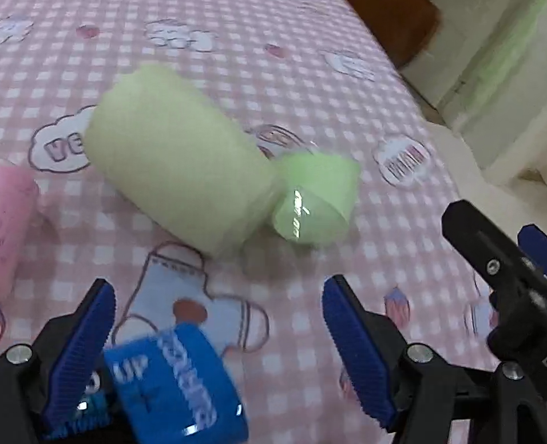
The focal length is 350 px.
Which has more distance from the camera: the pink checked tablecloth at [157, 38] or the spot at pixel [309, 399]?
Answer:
The pink checked tablecloth at [157, 38]
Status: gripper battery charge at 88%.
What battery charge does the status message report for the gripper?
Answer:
The reported battery charge is 88%.
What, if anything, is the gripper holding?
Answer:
Nothing
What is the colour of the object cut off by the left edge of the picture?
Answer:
Pink
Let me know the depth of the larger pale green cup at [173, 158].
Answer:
16.9 cm
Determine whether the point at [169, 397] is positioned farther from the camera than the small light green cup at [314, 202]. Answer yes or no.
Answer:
No
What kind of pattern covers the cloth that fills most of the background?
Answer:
A checked pattern with printed figures
